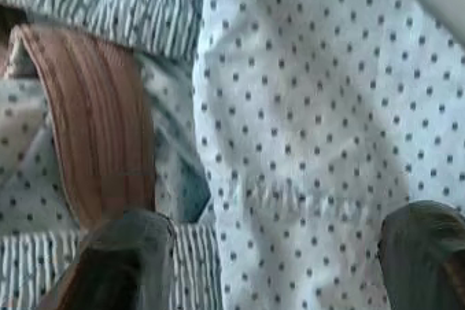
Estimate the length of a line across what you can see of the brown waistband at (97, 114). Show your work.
Real size ≈ 3.0 cm
Endpoints: (53, 129), (147, 98)
Size in the image = √((147 - 53)² + (129 - 98)²) = 99 px
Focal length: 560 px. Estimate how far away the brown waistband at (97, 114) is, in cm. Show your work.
Distance = focal length × real size / size in the image = 560 × 3.0 / 99 = 17.0 cm
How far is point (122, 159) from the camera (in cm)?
17.0
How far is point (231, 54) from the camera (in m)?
0.16
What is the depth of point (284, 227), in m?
0.16
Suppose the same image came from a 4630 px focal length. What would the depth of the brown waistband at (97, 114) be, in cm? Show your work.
Distance = focal length × real size / size in the image = 4630 × 3.0 / 99 = 140.3 cm
